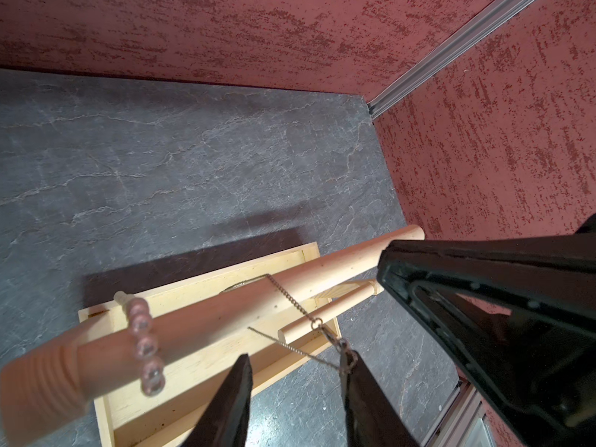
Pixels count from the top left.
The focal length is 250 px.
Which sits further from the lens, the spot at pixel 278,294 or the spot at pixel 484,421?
spot at pixel 484,421

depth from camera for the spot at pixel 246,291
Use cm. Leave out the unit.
12

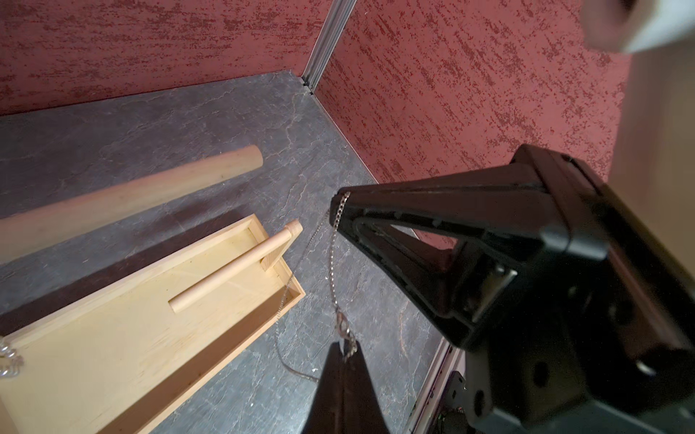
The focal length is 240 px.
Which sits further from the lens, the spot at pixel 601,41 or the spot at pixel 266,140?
spot at pixel 266,140

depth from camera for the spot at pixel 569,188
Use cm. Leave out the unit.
9

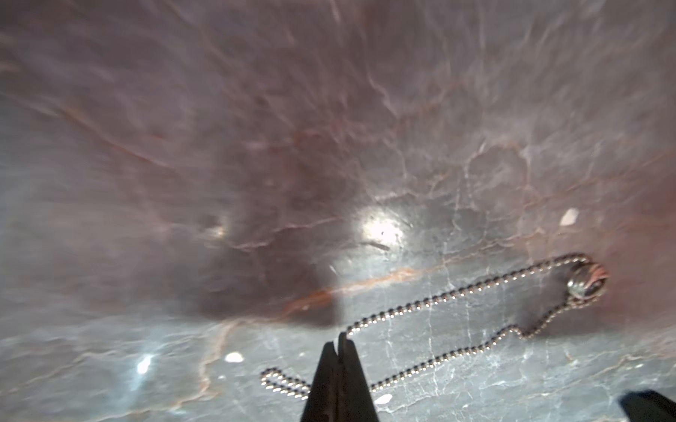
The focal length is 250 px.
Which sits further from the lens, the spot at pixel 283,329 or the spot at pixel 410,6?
spot at pixel 283,329

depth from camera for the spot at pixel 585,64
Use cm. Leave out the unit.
7

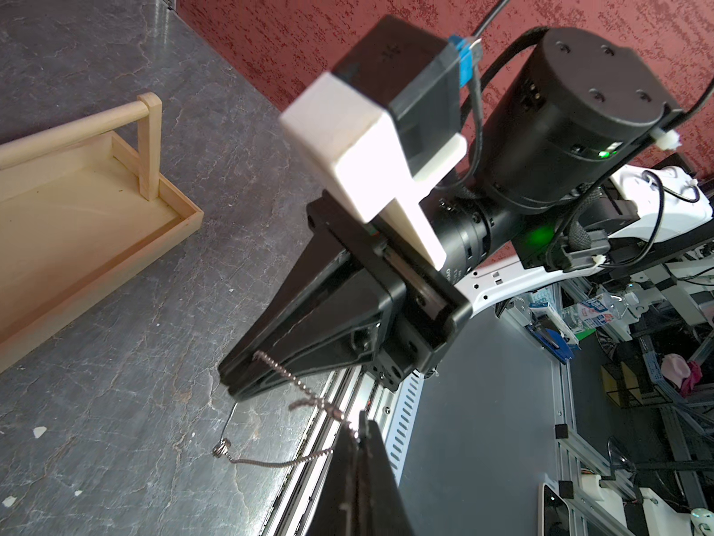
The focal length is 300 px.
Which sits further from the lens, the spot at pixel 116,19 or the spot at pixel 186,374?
spot at pixel 116,19

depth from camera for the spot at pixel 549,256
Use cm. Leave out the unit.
21

